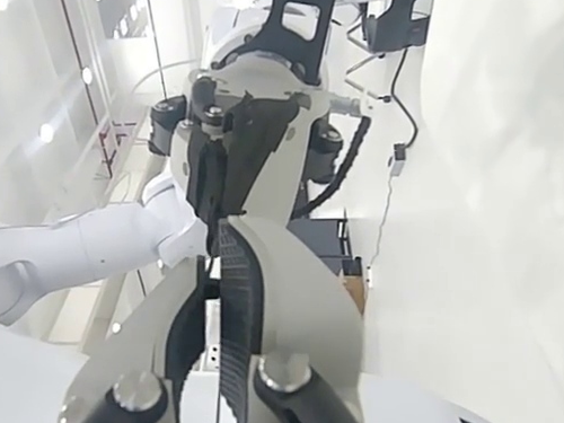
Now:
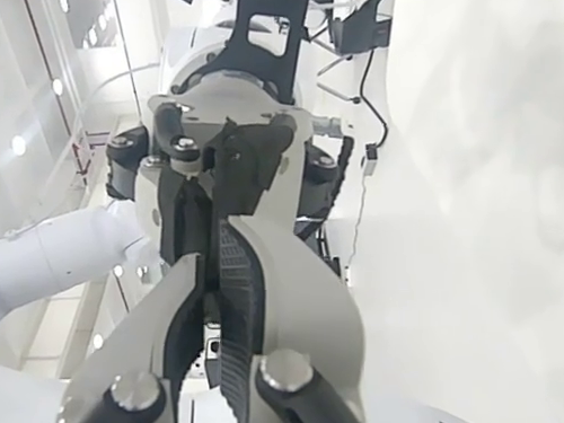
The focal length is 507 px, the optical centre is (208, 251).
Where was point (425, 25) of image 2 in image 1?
[459, 20]
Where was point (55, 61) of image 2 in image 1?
[86, 50]
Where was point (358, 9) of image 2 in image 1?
[391, 6]
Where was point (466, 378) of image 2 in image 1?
[485, 382]
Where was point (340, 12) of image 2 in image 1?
[374, 9]
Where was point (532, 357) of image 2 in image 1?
[551, 351]
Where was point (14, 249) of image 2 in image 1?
[50, 231]
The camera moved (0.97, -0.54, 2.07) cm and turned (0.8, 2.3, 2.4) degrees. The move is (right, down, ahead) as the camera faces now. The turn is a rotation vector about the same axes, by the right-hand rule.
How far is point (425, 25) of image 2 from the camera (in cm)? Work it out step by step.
Same point in image 1: (459, 20)
Lens distortion: small
With the camera's turn undone = (459, 20) rotated by (-0.8, -2.3, -2.4) degrees = (423, 23)
Parallax in x = 423 - 425 = -2 px, too small to triangulate
Depth by eye ≈ 45.1 cm
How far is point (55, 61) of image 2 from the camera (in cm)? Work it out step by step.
Same point in image 1: (86, 50)
Lens distortion: small
With the camera's turn undone = (86, 50) rotated by (-0.8, -2.3, -2.4) degrees = (57, 62)
Parallax in x = 57 - 55 = 2 px, too small to triangulate
Depth by eye ≈ 715.7 cm
